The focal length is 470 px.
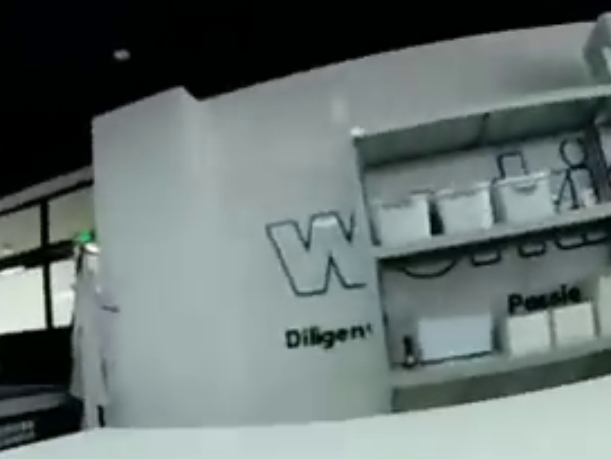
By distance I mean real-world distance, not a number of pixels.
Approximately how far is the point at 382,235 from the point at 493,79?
1.38m

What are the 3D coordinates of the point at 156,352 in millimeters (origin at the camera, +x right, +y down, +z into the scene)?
(-881, 738, 2688)

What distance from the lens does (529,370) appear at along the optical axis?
229.5cm

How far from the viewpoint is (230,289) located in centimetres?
283.7

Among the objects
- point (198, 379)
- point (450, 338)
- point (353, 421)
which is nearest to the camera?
point (353, 421)

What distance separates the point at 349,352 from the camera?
2.68 meters

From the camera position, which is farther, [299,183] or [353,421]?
[299,183]

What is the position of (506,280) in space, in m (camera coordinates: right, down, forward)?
(1.165, 0.263, 2.551)

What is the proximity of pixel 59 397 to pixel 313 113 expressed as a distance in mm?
2364

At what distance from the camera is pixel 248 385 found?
9.007ft

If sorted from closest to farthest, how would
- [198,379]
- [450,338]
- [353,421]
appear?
[353,421] < [450,338] < [198,379]

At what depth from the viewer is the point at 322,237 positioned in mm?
2834

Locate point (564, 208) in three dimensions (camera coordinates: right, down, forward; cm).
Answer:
(156.8, -15.0, 254.3)

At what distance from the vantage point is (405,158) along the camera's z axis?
2.73 m

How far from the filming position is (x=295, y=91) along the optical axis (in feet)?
10.06

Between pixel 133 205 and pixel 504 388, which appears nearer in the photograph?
pixel 504 388

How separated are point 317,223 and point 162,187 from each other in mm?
989

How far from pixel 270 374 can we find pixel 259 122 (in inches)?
62.76

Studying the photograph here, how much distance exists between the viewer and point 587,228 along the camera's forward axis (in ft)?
8.14

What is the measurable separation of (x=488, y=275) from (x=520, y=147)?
2.594 ft

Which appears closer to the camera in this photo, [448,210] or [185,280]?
[448,210]

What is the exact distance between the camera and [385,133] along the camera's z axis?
2299 millimetres

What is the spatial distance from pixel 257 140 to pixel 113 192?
3.308ft
